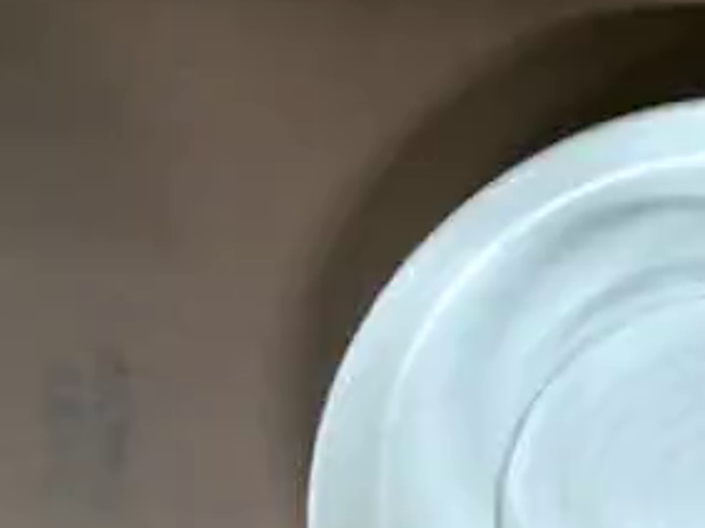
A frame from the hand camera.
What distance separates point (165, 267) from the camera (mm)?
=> about 222 mm
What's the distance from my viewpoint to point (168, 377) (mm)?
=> about 227 mm
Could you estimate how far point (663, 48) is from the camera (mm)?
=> about 200 mm
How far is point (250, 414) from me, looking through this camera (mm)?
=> about 226 mm
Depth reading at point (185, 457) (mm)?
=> about 229 mm
